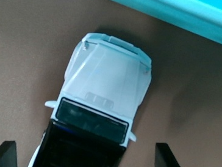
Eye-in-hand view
[request] How much must you move, and which ways, to put your fingers on the jeep at x=96, y=116?
Options: right 6 millimeters, up 32 millimeters, back 28 millimeters | right 6 millimeters, down 32 millimeters, back 28 millimeters
[reply] right 6 millimeters, up 32 millimeters, back 28 millimeters
